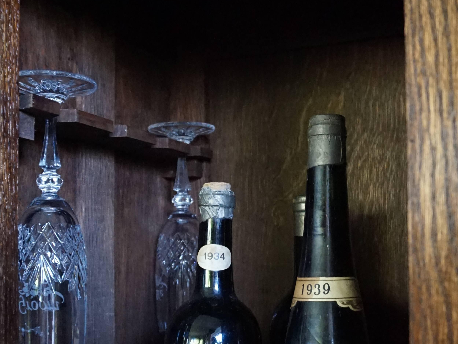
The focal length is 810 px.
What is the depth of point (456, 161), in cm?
38.8
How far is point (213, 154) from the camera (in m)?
0.743
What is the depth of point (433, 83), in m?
0.396
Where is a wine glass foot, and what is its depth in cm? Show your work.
Position in the image: (54, 84)
Edges: (19, 82), (96, 87)
Apparent size = √((96 - 19)² + (87 - 82)²) = 77 px
Actual size ≈ 5.5 cm
Distance = focal length · actual size / apparent size = 810 · 5.5 / 77 = 57.9 cm
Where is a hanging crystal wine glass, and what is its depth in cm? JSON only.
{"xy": [50, 246], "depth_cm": 56.8}
